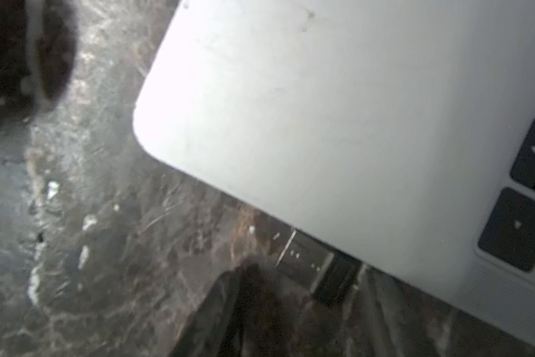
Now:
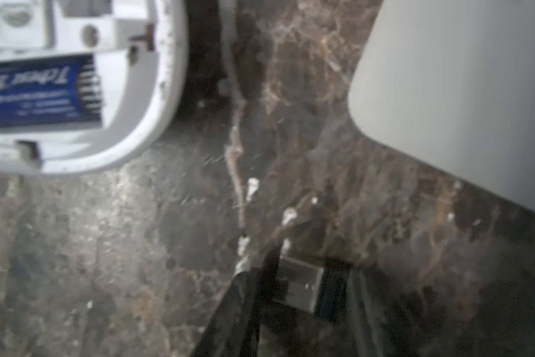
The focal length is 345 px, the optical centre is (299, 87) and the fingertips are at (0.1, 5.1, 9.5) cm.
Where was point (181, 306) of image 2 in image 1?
out of view
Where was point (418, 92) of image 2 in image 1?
[208, 108]
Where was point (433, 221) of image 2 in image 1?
[234, 233]
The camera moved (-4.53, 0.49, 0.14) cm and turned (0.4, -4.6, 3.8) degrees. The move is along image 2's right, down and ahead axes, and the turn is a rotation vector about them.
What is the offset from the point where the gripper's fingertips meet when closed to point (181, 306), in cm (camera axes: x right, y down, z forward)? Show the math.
In image 1: out of view, so can't triangulate
Depth by eye ≈ 10.1 cm
Right of the camera ≈ -3.4 cm
Down from the camera ≈ 6.0 cm
Offset = (right, down, depth) − fingertips = (-3.4, 6.0, 10.1) − (0.1, 5.1, 9.5) = (-3.5, 0.9, 0.6) cm
Between the fingers? maybe
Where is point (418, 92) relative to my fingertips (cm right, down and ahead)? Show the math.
In image 1: (208, 108)
Lens distortion: small
Corrected for the turn = (208, 108) rotated by (-0.4, 4.6, -3.8) degrees = (239, 115)
Disparity in x = 239 − 418 = -179 px
Pixels from centre = 239 − 299 = -60 px
Depth = (focal length × move right − pixels from centre × move ahead) / disparity = (345 × (-4.53) − (-60) × 0.14) / (-179) = (-1562.85 − (-8.4)) / (-179) = -1554.45 / (-179) = 8.7 cm
Right of the camera = (x − centre x) × depth / focal length = (418 − 299) × 8.7 / 345 = 3.0 cm
Down from the camera = (y − centre y) × depth / focal length = (92 − 87) × 8.7 / 345 = 0.1 cm
Offset = (right, down, depth) − fingertips = (3.0, 0.1, 8.7) − (0.1, 5.1, 9.5) = (2.9, -5.0, -0.8) cm
Between the fingers? no
